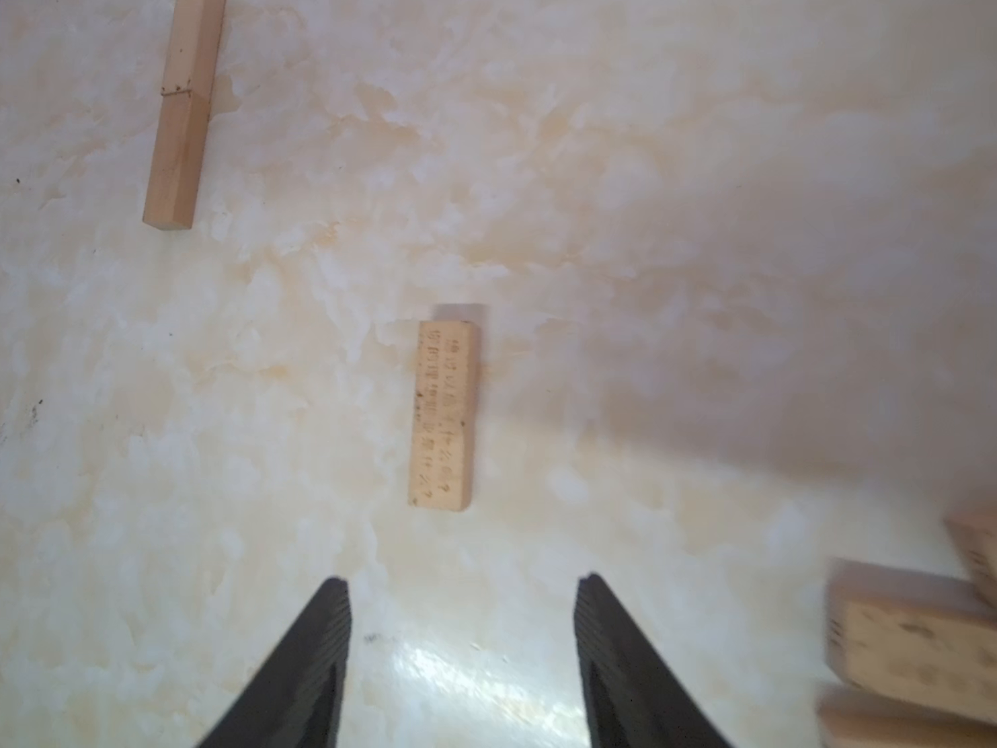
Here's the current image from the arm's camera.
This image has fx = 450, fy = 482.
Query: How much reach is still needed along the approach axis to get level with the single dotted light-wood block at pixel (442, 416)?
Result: 102 mm more.
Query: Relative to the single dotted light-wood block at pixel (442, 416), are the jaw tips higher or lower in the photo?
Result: The jaw tips are lower in the photo.
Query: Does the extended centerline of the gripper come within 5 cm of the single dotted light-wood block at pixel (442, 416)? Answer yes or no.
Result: Yes
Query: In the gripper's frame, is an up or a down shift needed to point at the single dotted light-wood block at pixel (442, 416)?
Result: The gripper should go down.
